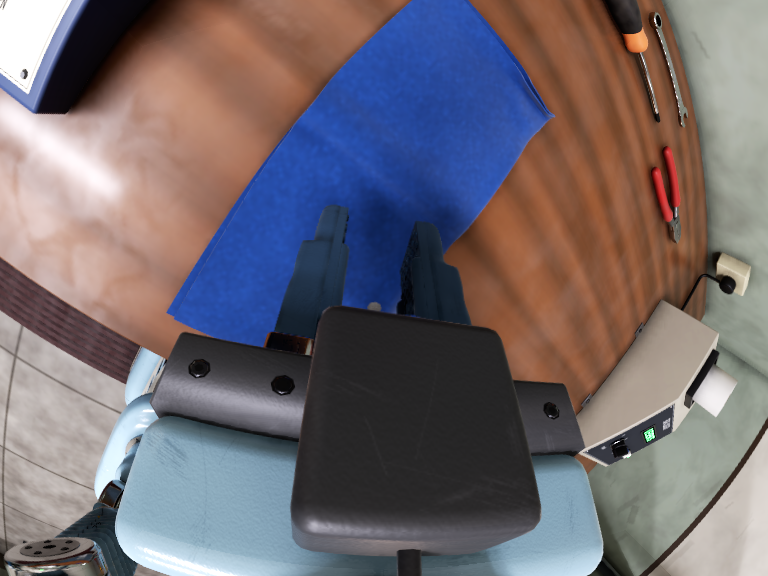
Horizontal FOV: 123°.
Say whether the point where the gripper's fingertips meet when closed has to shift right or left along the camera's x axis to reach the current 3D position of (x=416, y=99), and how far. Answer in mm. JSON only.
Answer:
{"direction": "right", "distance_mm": 24}

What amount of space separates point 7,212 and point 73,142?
0.209 ft

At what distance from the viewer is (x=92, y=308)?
17.1cm

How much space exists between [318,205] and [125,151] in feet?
0.390

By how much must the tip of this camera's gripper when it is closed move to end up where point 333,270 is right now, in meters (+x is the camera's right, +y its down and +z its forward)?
(-0.013, 0.016, -0.044)

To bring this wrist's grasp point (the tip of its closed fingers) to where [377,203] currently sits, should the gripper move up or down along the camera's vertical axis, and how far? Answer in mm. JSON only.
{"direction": "up", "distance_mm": 32}

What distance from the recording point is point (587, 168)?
289mm

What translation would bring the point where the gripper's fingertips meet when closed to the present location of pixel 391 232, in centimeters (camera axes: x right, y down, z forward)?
(0.8, -1.5, 7.7)

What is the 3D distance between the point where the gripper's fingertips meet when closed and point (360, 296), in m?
0.093

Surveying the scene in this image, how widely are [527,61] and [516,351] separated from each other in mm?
275

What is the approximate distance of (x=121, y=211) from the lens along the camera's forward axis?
16.0cm

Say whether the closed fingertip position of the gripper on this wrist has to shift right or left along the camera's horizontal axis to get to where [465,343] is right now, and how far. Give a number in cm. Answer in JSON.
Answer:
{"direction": "right", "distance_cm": 1.6}

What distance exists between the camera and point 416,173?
0.218 meters

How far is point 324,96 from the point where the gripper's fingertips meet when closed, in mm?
90

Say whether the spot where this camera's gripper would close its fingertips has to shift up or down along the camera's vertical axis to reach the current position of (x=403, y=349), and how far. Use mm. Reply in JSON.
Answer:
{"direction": "down", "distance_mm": 30}

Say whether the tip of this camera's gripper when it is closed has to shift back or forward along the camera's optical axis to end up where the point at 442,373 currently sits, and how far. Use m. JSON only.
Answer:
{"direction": "back", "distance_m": 0.107}

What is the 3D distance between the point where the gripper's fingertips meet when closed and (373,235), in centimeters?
7.4

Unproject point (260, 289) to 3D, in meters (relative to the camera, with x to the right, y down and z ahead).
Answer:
(-0.077, 0.001, 0.214)

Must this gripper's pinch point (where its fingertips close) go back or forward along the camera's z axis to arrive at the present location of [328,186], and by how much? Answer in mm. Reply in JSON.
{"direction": "forward", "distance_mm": 47}

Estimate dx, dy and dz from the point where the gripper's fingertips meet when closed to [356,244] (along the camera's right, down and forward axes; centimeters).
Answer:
(-1.4, -0.7, 7.1)
